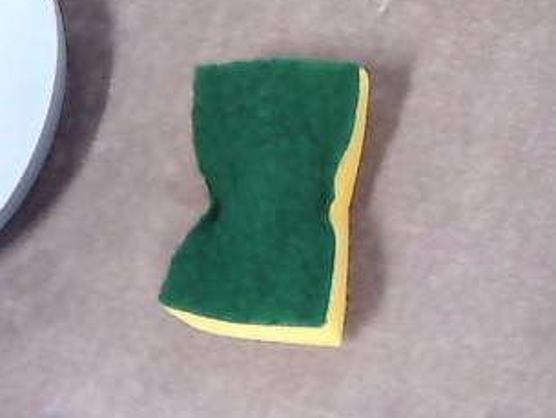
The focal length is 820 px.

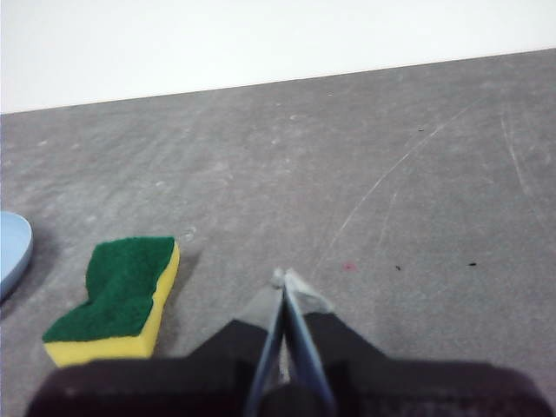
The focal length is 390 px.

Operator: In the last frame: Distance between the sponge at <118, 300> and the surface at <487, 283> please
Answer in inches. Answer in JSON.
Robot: {"answer_in": 10.0}
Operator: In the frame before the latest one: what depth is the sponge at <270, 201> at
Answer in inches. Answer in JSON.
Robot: {"answer_in": 11.8}
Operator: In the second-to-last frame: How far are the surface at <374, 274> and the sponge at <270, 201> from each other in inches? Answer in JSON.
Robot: {"answer_in": 1.9}
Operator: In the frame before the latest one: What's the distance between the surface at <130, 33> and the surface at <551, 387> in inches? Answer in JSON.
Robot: {"answer_in": 9.5}
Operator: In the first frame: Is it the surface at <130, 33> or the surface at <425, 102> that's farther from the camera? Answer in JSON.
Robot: {"answer": "surface at <130, 33>"}
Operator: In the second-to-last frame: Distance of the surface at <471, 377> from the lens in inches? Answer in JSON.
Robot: {"answer_in": 11.3}
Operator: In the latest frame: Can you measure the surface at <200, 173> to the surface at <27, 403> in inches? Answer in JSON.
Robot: {"answer_in": 11.6}
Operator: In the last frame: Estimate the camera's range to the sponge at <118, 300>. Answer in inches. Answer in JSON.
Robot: {"answer_in": 10.6}
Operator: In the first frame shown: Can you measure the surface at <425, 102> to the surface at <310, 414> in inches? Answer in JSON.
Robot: {"answer_in": 5.0}
